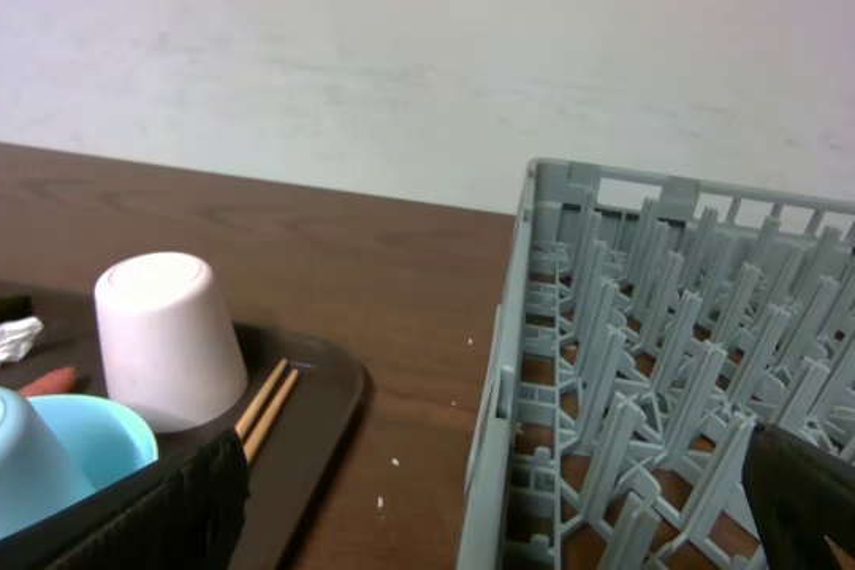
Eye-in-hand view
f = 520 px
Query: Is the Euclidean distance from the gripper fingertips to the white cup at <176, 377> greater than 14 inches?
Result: No
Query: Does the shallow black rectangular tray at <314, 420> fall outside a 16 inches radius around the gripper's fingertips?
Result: No
